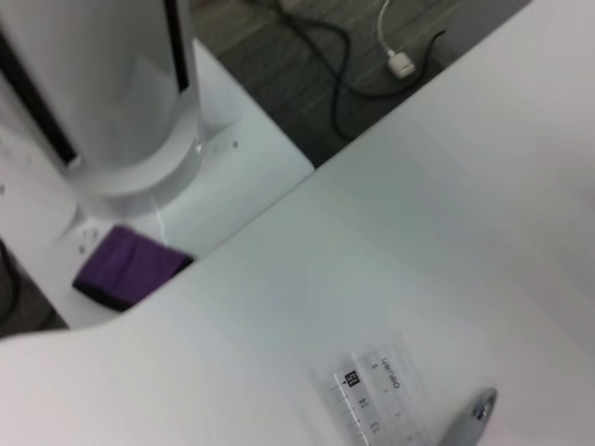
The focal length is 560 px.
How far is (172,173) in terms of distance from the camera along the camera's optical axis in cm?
75.1

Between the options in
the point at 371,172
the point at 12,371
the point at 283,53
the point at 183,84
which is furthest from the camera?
the point at 283,53

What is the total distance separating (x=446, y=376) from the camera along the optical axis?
248 mm

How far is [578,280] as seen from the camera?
0.885 feet

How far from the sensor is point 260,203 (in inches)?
32.75

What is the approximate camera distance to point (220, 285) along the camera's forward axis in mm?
250

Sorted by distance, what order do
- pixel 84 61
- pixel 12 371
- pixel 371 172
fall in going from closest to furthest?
pixel 12 371, pixel 371 172, pixel 84 61

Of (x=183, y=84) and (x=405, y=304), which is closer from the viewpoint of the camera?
(x=405, y=304)

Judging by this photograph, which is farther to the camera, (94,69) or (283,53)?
(283,53)

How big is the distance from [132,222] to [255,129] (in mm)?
232

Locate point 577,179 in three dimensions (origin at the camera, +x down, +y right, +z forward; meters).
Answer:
(-0.023, 0.139, 0.288)

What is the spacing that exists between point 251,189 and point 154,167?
159mm

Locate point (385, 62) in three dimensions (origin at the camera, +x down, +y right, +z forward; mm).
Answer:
(-362, 182, 1265)

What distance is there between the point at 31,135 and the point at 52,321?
0.551 metres

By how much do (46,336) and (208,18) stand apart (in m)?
1.136

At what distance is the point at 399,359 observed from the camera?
24.8cm

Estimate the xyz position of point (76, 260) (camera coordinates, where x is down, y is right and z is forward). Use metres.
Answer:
(0.050, -0.312, 0.779)

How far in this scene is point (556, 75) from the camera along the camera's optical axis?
0.308 m

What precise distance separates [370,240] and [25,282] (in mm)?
954

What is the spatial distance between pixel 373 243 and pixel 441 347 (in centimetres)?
5.5

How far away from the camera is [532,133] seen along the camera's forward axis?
29.5 centimetres

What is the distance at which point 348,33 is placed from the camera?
127.8 centimetres

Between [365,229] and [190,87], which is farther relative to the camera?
[190,87]
